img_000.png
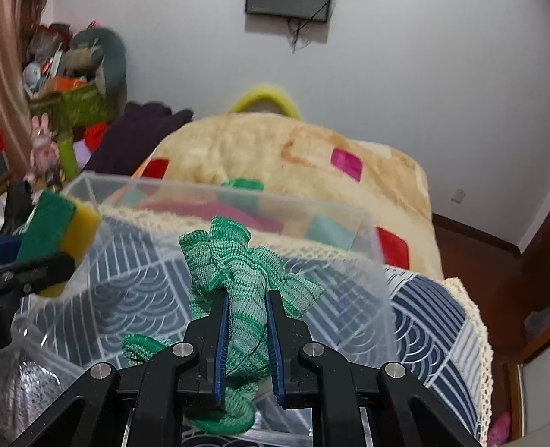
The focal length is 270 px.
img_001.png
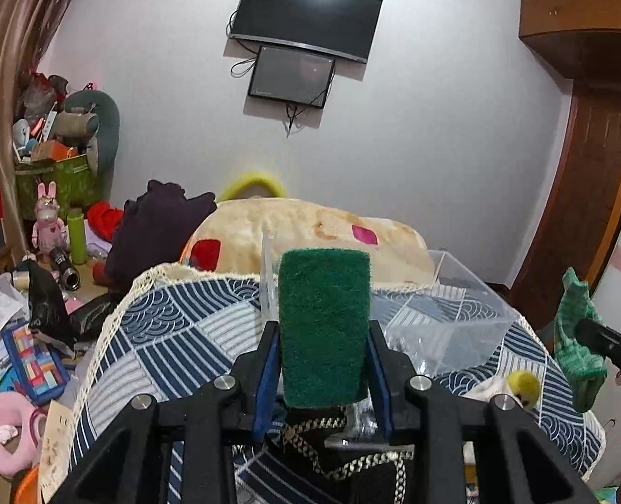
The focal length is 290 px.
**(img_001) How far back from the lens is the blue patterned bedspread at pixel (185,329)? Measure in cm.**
26.3 cm

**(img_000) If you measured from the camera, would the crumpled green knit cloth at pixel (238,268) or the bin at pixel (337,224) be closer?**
the crumpled green knit cloth

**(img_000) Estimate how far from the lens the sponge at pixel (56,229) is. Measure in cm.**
11.4 cm

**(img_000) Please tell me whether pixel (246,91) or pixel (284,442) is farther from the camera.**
pixel (246,91)

